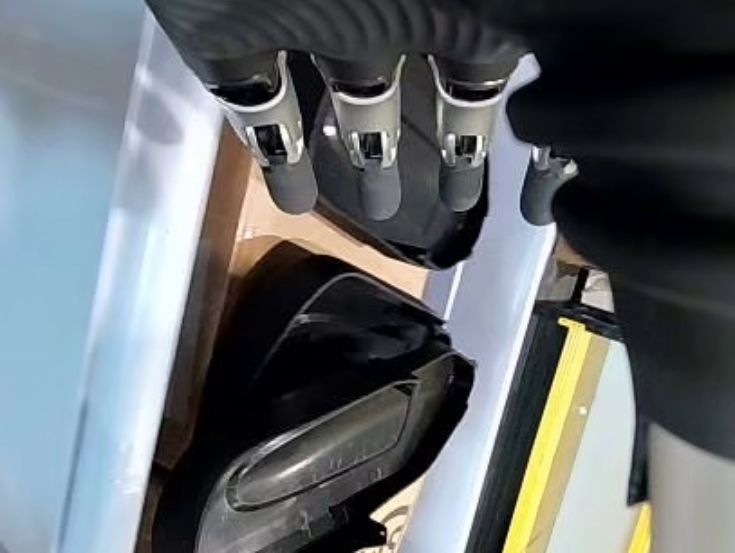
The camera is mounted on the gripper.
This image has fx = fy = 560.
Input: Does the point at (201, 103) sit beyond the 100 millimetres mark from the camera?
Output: yes
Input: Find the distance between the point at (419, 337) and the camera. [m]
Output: Around 0.414 metres.
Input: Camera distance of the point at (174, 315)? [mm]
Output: 224 millimetres from the camera.
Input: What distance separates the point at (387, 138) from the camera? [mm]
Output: I'd say 166 millimetres.
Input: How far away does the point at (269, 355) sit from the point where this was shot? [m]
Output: Roughly 0.319 metres from the viewpoint.
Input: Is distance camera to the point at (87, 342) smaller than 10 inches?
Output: yes
